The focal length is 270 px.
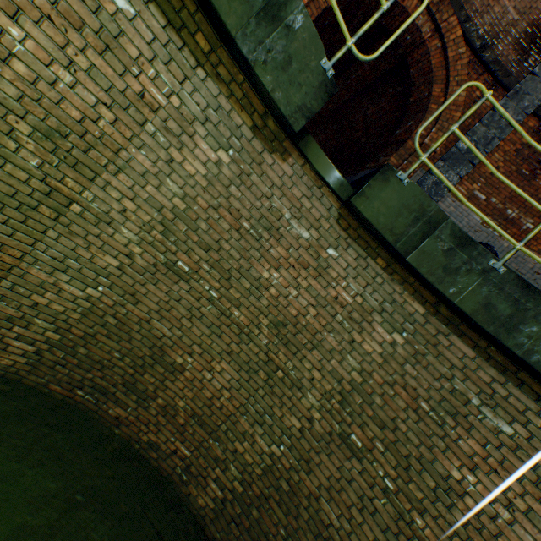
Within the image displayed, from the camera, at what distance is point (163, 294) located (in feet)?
11.2

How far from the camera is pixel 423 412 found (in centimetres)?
324

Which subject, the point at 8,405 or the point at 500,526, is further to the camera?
the point at 8,405

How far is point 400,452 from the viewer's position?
3213 millimetres

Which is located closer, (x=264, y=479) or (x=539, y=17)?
(x=264, y=479)

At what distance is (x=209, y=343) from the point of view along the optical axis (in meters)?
3.66

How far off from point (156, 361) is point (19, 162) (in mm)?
2596

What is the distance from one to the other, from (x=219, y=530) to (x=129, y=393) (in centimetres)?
219

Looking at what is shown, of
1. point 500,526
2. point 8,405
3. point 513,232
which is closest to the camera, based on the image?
point 500,526

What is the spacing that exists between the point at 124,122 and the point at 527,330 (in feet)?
15.0

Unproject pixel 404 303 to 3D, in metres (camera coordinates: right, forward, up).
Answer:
(1.73, 3.49, -0.43)

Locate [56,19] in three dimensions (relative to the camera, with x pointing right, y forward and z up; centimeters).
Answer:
(-159, 201, 186)

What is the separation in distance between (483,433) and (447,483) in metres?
0.68

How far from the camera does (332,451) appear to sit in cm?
343

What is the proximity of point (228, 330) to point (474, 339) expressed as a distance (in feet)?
9.98

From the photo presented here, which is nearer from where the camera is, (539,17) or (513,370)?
(513,370)

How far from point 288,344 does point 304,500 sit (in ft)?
6.33

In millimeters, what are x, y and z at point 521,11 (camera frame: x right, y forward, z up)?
(5701, 6152, 5893)

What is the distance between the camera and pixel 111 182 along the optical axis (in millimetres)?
2754

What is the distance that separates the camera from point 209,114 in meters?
2.80

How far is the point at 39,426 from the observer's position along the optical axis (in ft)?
11.8

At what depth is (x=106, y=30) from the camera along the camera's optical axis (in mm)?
2172

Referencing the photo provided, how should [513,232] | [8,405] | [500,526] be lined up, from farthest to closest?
[513,232] → [8,405] → [500,526]
